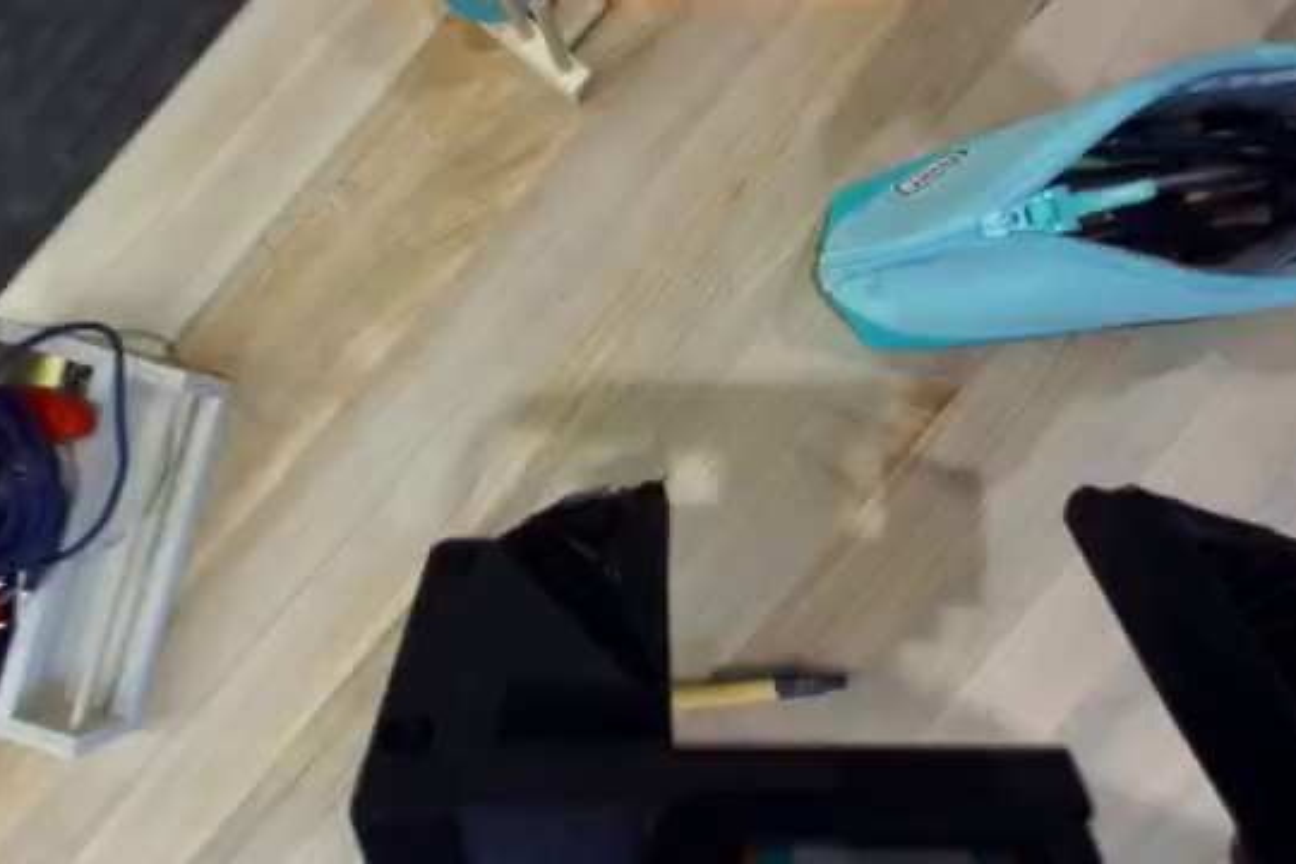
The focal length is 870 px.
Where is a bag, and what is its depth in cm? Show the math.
Pixel: (980, 253)
Edge pixels: (1094, 99), (1131, 321)
Apparent size = √((1131 − 1094)² + (321 − 99)²) = 225 px
Real size ≈ 9.3 cm
Distance = focal length × real size / apparent size = 870 × 9.3 / 225 = 36.0 cm
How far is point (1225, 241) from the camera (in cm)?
37.6
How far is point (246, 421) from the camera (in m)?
0.443
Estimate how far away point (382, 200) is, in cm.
44.3
